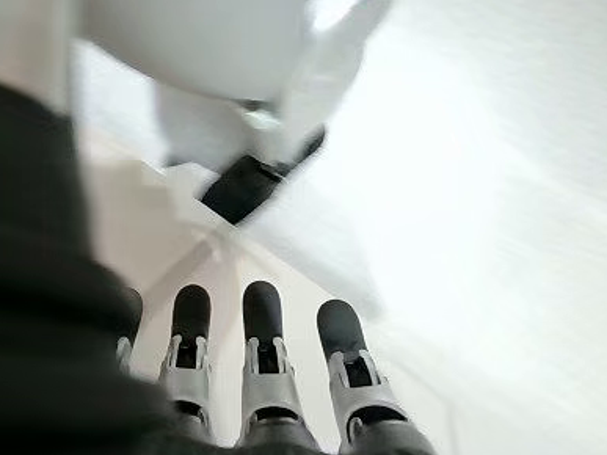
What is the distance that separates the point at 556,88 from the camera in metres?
0.591

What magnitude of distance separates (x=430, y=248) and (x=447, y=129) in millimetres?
134

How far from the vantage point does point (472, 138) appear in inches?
23.30

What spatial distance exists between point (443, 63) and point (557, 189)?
7.09 inches

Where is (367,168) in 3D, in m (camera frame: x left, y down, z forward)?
(-0.071, -0.068, 0.587)

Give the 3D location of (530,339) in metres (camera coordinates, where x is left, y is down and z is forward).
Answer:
(-0.225, 0.114, 0.577)

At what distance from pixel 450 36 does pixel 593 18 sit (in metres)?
0.137

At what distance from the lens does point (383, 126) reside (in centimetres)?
58.7

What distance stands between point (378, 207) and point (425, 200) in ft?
0.167

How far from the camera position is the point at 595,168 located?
1.951 feet

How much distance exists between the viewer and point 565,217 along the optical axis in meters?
0.598

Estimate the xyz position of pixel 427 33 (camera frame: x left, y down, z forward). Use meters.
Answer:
(-0.133, -0.217, 0.584)

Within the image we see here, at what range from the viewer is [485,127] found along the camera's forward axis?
0.592 metres

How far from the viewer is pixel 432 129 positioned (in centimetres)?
59.0

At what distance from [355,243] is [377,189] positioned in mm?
68

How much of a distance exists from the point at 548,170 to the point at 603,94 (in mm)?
92

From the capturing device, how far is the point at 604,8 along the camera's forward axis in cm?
58.5

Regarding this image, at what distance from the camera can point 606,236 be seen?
59.4cm
